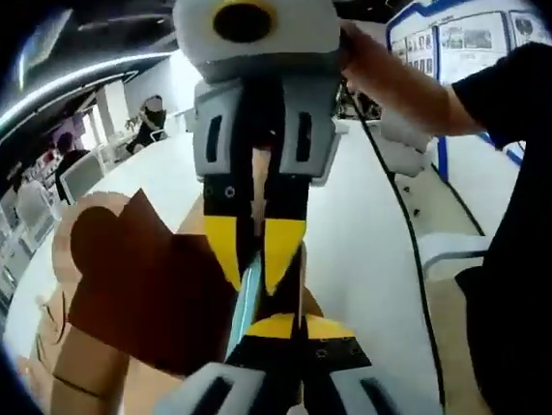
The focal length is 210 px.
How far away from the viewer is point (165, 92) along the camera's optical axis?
12.668ft

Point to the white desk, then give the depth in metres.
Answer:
(365, 253), 0.227 metres

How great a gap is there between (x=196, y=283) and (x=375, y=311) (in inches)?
6.80

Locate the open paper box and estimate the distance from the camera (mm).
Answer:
[153, 292], 109 mm

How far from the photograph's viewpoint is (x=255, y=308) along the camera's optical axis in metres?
0.096

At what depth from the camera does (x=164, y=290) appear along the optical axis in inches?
4.74

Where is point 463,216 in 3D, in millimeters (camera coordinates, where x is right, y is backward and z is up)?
(1636, -1224, -41)

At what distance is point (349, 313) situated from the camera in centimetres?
17.0

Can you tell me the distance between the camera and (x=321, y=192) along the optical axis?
1.145 ft

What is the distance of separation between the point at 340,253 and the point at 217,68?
22.5 cm

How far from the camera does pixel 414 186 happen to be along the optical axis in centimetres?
163.7

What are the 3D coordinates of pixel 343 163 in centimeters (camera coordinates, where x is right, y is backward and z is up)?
(15.0, -43.3, 9.9)

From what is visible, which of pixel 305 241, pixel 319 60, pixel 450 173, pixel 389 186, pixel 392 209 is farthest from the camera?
pixel 450 173

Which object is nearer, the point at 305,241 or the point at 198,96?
the point at 198,96

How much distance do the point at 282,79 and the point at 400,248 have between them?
237mm

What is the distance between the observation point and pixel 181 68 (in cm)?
357.3

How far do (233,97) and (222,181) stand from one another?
0.155 feet

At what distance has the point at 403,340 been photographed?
0.132 metres

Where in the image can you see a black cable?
[417, 257]

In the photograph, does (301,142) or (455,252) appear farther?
(455,252)
